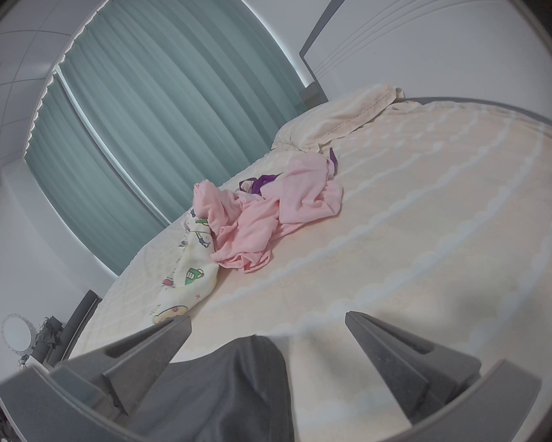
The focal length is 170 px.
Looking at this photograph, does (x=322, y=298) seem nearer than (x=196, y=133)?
Yes

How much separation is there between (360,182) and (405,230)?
0.133 m

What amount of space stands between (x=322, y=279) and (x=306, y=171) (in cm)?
22.3

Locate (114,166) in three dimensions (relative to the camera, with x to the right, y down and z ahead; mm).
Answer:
(-1593, -574, 1224)

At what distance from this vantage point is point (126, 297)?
49.4 cm

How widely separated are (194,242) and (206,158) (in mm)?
1347

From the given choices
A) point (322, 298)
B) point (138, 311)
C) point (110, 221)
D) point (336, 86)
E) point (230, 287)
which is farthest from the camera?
point (110, 221)

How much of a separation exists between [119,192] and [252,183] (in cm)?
188.2

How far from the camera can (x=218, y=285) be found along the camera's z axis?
254 mm

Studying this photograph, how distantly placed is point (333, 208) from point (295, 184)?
3.28 inches

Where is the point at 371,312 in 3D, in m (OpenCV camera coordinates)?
(0.080, 0.073, 0.118)

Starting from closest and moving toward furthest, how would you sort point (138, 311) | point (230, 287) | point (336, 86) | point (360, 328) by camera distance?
point (360, 328) → point (230, 287) → point (138, 311) → point (336, 86)

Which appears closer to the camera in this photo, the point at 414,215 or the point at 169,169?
the point at 414,215

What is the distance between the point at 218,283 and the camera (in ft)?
0.856

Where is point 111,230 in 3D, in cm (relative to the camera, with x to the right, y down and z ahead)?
(-202.9, 8.4, 154.7)

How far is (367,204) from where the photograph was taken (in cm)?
21.8

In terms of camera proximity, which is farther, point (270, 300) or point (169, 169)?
point (169, 169)

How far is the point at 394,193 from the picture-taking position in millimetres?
203

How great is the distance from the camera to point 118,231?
156.6 cm

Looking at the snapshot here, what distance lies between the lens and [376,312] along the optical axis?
11.5 cm

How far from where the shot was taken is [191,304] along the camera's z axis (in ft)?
0.729

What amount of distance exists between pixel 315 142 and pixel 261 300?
47.0 centimetres

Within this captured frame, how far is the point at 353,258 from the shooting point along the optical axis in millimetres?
169
